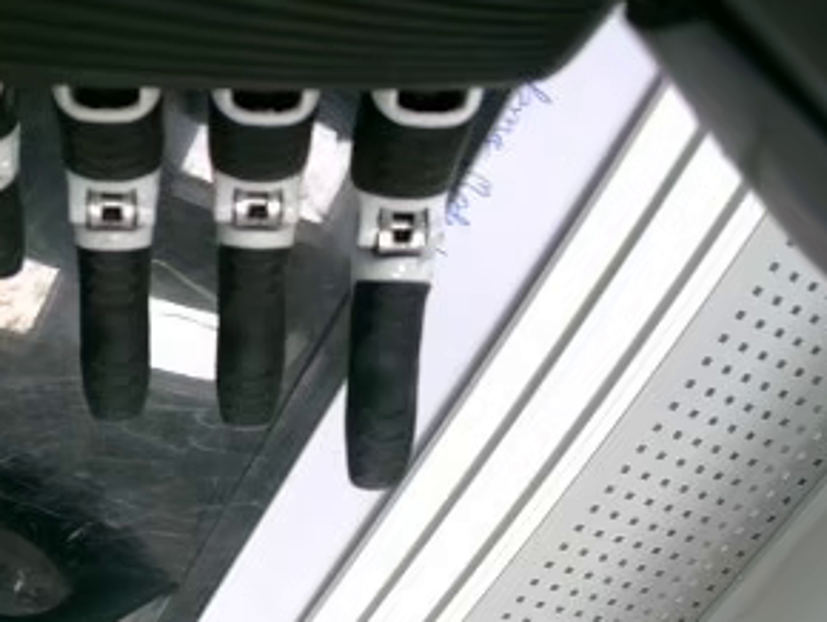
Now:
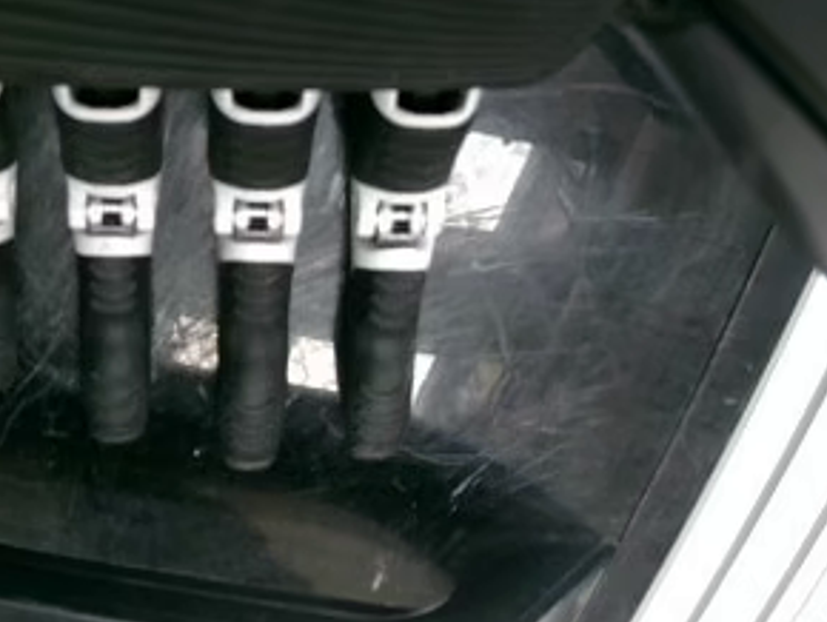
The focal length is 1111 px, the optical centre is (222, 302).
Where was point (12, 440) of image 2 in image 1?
out of view
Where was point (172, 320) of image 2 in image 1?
out of view
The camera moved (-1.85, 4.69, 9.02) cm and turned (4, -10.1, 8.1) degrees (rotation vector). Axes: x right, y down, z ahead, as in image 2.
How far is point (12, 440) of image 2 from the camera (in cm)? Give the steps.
In image 1: out of view, so can't triangulate
Estimated depth ≈ 17.0 cm
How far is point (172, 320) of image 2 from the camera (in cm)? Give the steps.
In image 1: out of view, so can't triangulate
Estimated depth ≈ 16.2 cm
